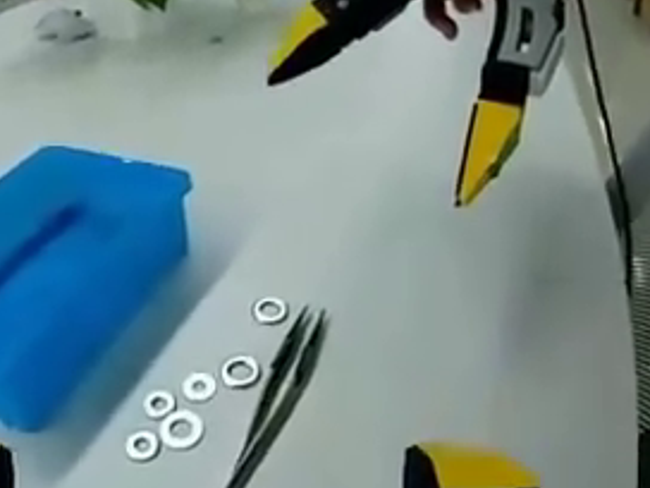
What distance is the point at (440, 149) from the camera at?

423 millimeters

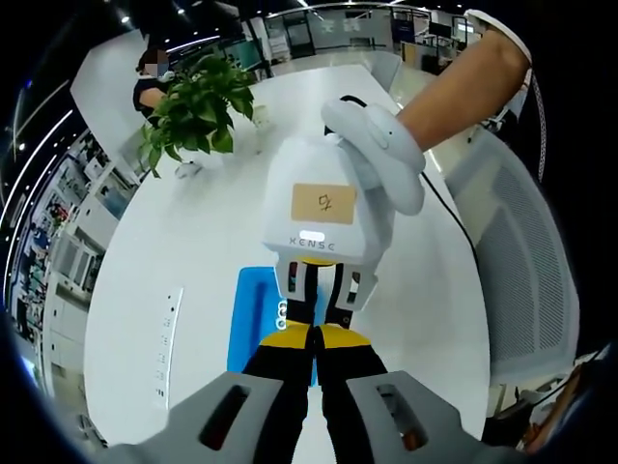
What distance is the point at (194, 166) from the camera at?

582 millimeters

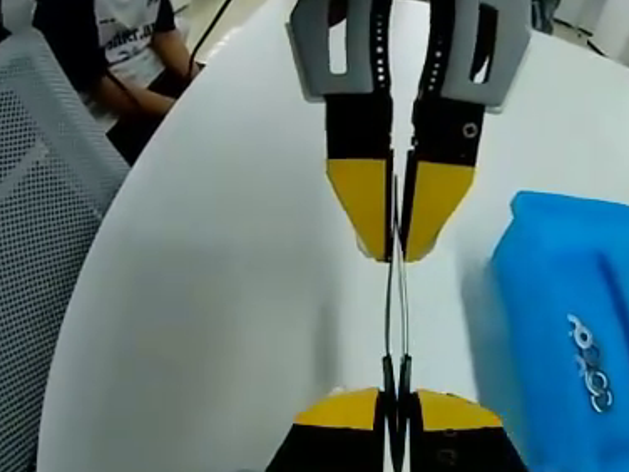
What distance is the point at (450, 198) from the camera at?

117 millimeters

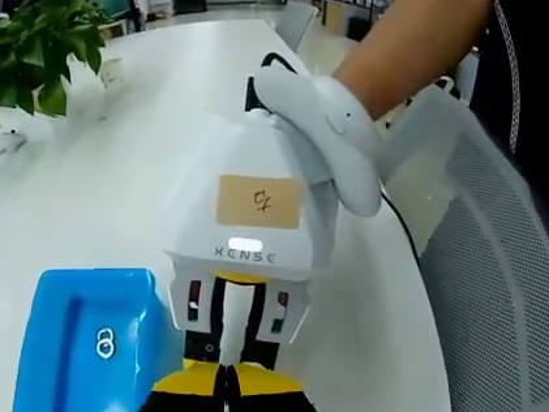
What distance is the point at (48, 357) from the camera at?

157 millimeters

